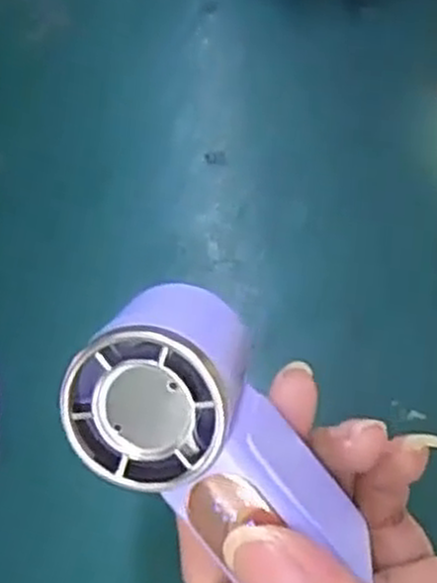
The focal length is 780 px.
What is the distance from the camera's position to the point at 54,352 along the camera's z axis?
35.9 cm

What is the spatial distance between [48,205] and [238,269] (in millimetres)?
100

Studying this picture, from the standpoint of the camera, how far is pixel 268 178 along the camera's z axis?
38.7 centimetres

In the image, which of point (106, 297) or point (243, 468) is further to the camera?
point (106, 297)

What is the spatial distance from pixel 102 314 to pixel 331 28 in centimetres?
20.3

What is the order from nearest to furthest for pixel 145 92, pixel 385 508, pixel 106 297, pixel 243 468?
pixel 243 468, pixel 385 508, pixel 106 297, pixel 145 92

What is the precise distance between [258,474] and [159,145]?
24.5cm

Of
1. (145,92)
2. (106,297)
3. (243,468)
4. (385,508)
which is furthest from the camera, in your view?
(145,92)

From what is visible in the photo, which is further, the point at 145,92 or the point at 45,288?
the point at 145,92

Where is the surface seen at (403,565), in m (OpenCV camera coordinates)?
(0.055, 0.080, 0.241)

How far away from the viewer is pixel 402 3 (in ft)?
1.41

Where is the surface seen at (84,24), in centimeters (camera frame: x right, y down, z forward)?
(-7.6, -15.0, 42.7)

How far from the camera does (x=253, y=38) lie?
1.370 feet

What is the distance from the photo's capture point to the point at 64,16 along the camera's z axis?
43.2cm

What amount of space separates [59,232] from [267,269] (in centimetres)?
10.2

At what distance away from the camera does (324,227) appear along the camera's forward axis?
376 millimetres

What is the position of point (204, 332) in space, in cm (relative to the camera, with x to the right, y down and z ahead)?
(-0.4, 1.0, 21.0)

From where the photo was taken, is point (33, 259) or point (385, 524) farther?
point (33, 259)

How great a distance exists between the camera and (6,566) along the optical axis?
32.7cm

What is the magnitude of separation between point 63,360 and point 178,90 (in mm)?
156

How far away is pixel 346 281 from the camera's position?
36.2 cm

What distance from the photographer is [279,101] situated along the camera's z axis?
404 mm

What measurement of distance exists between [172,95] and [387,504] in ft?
0.82
